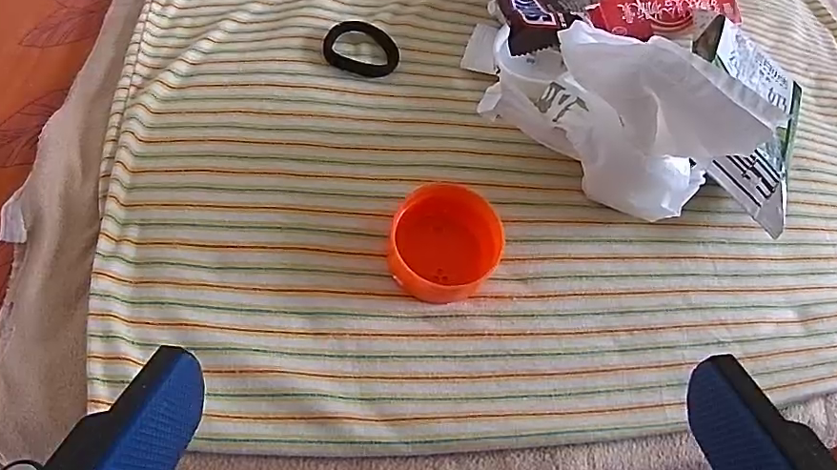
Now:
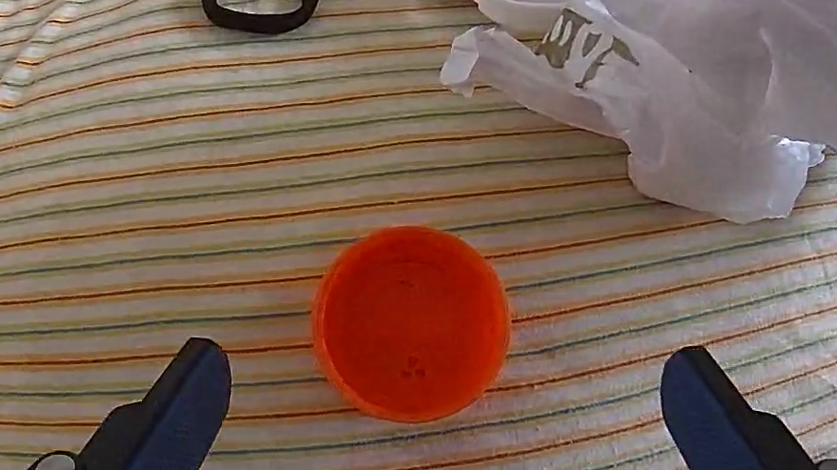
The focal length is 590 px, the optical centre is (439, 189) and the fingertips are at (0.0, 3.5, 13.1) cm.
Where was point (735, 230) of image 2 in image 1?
[648, 228]
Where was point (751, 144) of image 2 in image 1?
[650, 156]
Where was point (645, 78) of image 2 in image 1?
[591, 116]
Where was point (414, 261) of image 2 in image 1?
[452, 208]
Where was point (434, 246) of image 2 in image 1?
[466, 199]
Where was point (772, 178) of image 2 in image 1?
[666, 184]
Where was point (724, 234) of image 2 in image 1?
[641, 230]
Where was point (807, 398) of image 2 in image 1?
[697, 342]
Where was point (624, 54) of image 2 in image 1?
[582, 105]
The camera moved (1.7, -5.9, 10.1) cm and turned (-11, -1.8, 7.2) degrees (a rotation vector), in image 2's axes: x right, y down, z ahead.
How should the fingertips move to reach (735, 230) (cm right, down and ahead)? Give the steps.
Same point in image 1: (648, 228)
Lens distortion: noticeable, but triangulation still works here
Without the rotation = (648, 228) rotated by (11, 1.8, -7.2) degrees = (667, 86)
Shift in y = 86 − 230 = -144 px
Pixels from centre = 86 − 189 = -103 px
Depth = (focal length × move down − pixels from centre × move ahead) ÷ shift = (590 × (-5.9) − (-103) × 10.1) ÷ (-144) = (-3481 − (-1040.3)) ÷ (-144) = -2440.7 ÷ (-144) = 16.9 cm
Right of the camera ≈ 9.3 cm
Down from the camera ≈ 1.3 cm
Offset = (right, down, depth) − fingertips = (9.3, 1.3, 16.9) − (0.0, 3.5, 13.1) = (9.3, -2.2, 3.8) cm
If I closed now, would that point be between the fingertips? no
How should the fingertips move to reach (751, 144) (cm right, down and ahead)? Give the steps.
Same point in image 1: (650, 156)
Lens distortion: noticeable, but triangulation still works here
Without the rotation = (650, 156) rotated by (11, 1.8, -7.2) degrees = (665, 10)
Shift in y = 10 − 144 = -134 px
Pixels from centre = 10 − 189 = -179 px
Depth = (focal length × move down − pixels from centre × move ahead) ÷ shift = (590 × (-5.9) − (-179) × 10.1) ÷ (-134) = (-3481 − (-1807.9)) ÷ (-134) = -1673.1 ÷ (-134) = 12.5 cm
Right of the camera ≈ 7.4 cm
Down from the camera ≈ -1.1 cm
Offset = (right, down, depth) − fingertips = (7.4, -1.1, 12.5) − (0.0, 3.5, 13.1) = (7.4, -4.6, -0.6) cm
If I closed now, would that point be between the fingertips? no
